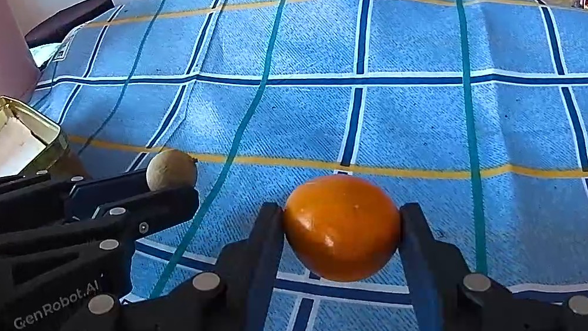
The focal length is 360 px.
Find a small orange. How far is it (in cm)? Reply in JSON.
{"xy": [341, 223], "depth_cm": 9.9}
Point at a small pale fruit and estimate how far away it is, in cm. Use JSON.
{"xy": [172, 167], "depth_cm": 16.4}
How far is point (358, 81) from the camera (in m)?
0.266
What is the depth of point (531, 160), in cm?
19.8
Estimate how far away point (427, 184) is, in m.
0.200
